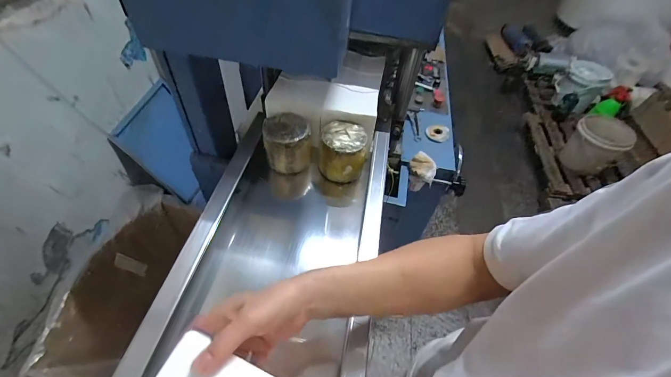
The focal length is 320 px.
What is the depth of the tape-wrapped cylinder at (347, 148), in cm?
66.4
